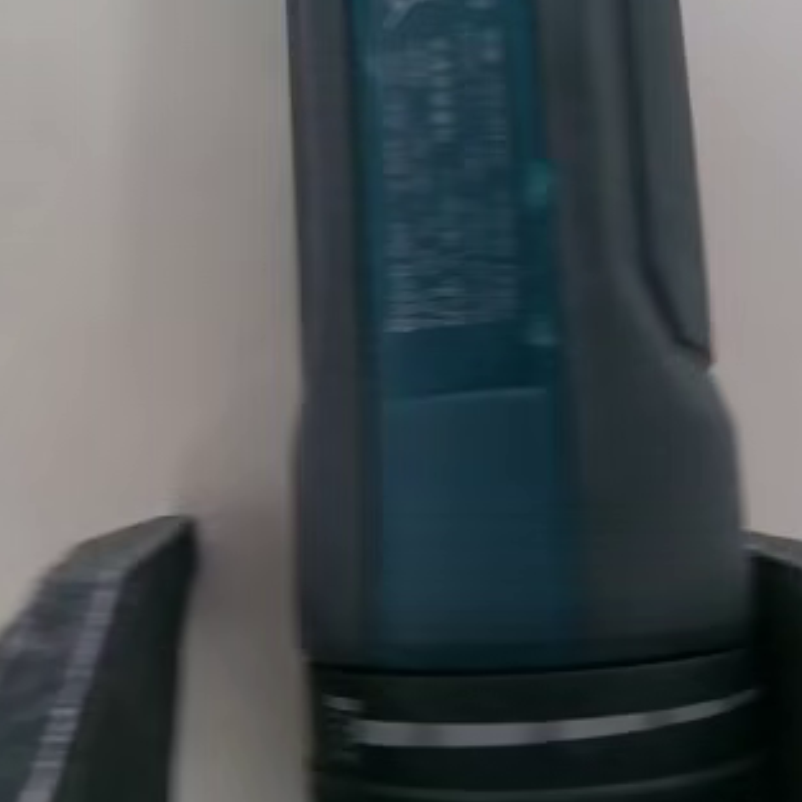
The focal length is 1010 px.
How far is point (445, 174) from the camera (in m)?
0.072
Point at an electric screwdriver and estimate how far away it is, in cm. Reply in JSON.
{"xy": [527, 604], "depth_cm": 7.0}
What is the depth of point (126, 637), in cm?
7.5
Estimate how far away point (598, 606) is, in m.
0.070
